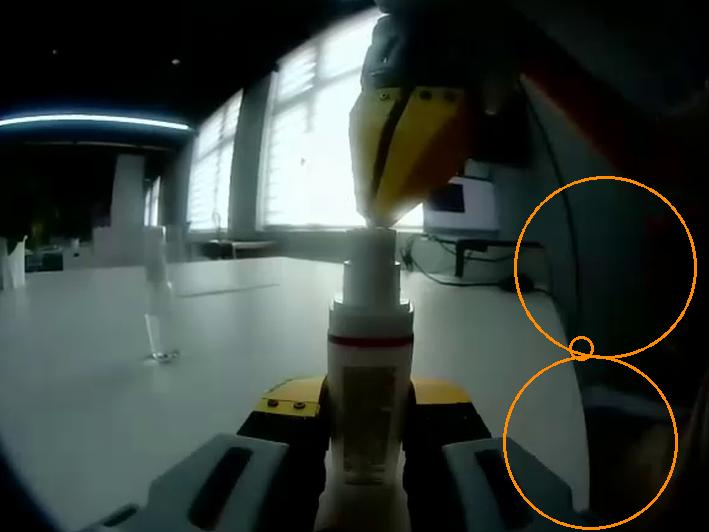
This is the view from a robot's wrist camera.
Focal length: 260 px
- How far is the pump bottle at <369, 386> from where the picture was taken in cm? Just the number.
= 8.1
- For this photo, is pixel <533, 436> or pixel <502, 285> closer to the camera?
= pixel <533, 436>
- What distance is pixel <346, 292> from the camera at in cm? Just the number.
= 8.4
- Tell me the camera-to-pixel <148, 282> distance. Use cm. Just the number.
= 17.6
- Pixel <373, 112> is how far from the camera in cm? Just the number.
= 8.9
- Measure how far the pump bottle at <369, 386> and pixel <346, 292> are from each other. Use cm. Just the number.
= 3.3
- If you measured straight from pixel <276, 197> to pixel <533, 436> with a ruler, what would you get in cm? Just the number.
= 238.5
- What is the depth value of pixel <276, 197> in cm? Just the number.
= 222.7
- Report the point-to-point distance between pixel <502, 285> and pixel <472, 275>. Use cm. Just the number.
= 18.7
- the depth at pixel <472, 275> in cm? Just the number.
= 76.1
